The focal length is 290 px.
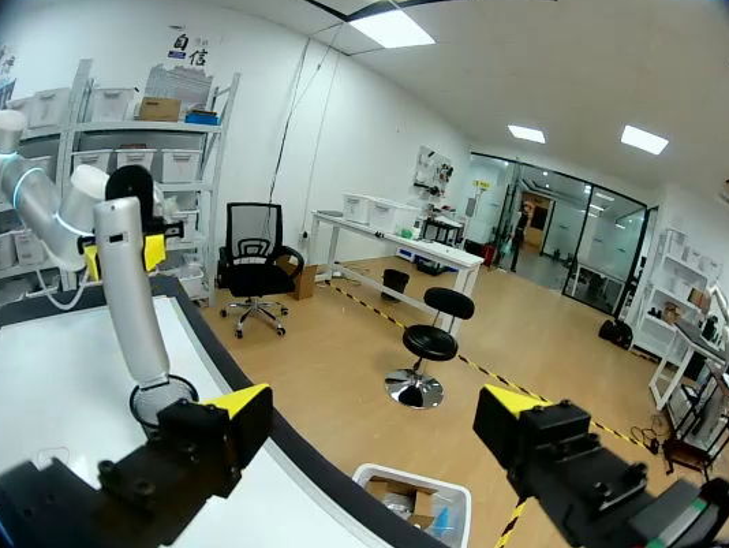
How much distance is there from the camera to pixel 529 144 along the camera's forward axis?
14.834 feet

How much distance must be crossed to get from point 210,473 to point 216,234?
268.0 centimetres

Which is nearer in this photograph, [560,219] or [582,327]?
[582,327]

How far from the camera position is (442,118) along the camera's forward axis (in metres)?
4.507

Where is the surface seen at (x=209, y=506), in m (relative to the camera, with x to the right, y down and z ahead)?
(-0.176, 0.256, 0.206)

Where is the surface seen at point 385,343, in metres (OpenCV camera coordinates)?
(0.162, 0.534, 2.163)

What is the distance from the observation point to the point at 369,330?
7.576 feet

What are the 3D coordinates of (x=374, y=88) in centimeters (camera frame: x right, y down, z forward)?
(12.2, -241.2, 317.2)

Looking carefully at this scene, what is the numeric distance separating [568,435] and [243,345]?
6.444ft

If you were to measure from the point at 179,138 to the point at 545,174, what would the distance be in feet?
20.281

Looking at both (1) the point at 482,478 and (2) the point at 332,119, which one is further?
(2) the point at 332,119

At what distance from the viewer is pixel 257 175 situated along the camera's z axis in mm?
2492

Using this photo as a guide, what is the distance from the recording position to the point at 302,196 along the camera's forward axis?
297.0 centimetres

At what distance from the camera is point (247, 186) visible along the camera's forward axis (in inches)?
96.89

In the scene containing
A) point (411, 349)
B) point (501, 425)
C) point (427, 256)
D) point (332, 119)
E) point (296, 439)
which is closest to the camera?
point (501, 425)

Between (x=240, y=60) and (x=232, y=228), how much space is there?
5.349 feet

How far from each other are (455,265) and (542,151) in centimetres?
463.1

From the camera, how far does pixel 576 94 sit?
2.088 meters

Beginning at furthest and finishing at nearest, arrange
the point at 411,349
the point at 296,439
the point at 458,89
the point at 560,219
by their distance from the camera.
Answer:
the point at 560,219
the point at 458,89
the point at 411,349
the point at 296,439

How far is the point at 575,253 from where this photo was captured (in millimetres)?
4675

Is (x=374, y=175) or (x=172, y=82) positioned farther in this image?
(x=374, y=175)

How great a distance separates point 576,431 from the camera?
5.7 centimetres

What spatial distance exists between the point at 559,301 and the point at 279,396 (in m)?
4.918
